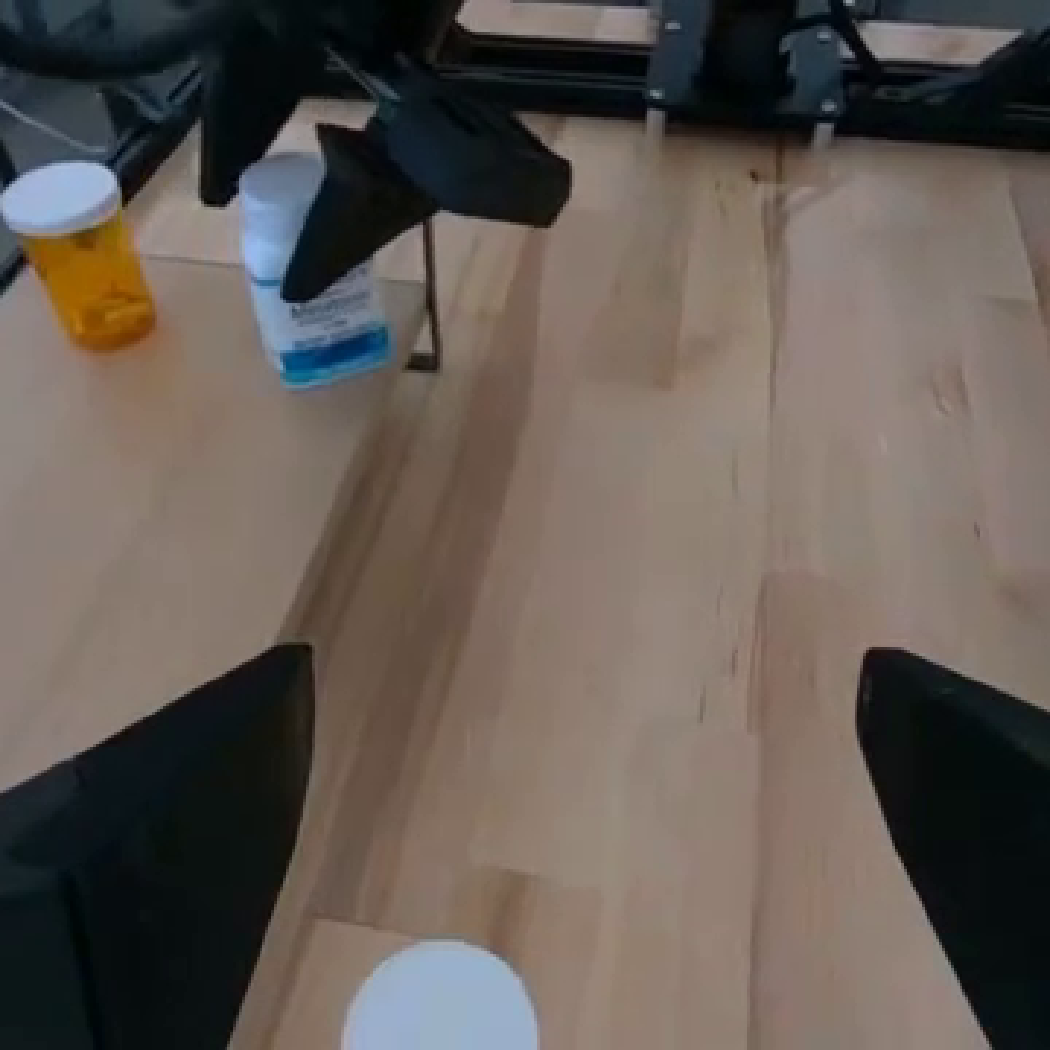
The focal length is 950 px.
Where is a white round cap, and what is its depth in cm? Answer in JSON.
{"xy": [438, 1001], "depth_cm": 22.1}
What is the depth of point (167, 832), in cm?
6.9
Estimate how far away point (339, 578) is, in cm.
38.5
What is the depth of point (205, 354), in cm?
41.0
